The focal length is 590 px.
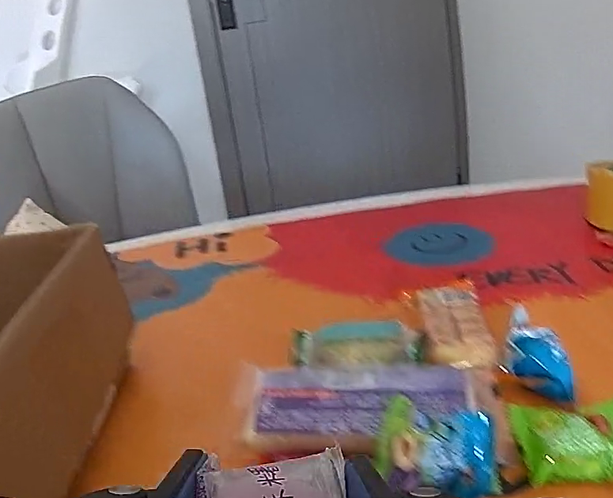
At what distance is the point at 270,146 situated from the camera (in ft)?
6.531

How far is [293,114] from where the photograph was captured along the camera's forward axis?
1959 mm

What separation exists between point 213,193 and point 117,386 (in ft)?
5.603

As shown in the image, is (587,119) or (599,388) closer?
(599,388)

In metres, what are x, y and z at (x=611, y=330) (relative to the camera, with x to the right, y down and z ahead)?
(0.198, 0.048, 0.345)

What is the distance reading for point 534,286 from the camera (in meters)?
0.409

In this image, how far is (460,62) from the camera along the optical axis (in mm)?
1942

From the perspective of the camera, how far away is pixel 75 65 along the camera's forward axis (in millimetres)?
1795

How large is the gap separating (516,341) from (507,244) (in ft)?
0.632

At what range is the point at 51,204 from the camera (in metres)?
0.958

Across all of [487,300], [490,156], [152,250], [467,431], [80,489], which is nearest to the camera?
[467,431]

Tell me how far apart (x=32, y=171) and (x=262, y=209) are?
3.844ft

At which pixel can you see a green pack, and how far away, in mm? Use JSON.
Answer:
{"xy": [570, 443], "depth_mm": 230}

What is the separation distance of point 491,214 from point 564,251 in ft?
0.323

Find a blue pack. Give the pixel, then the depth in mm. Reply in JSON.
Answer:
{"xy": [542, 356], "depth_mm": 288}

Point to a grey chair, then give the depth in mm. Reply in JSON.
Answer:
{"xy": [68, 158], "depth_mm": 970}

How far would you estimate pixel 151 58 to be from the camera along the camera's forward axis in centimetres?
182.8

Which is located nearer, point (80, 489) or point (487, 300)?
point (80, 489)

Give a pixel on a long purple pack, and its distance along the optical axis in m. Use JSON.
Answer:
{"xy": [357, 405], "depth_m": 0.271}

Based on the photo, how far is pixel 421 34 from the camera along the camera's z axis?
1895 mm

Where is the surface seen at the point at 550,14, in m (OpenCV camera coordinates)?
(0.580, -0.572, 1.251)
